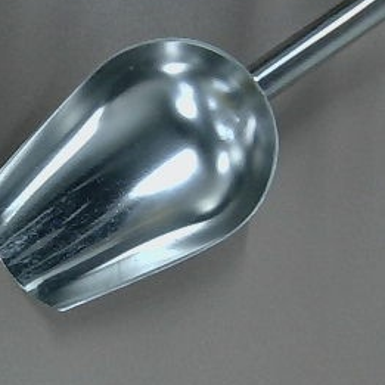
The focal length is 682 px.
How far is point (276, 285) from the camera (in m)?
0.35
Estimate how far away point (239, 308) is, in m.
0.35
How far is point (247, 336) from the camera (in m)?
0.35
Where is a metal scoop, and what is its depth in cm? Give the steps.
Pixel: (132, 192)
Opposite edges: (150, 42), (275, 166)
Span in pixels = sqrt((275 - 150)^2 + (166 - 42)^2) = 176 px
Actual span ≈ 8.0 cm
Distance from the camera = focal length * actual span / span in pixels = 682 * 8.0 / 176 = 31.0 cm
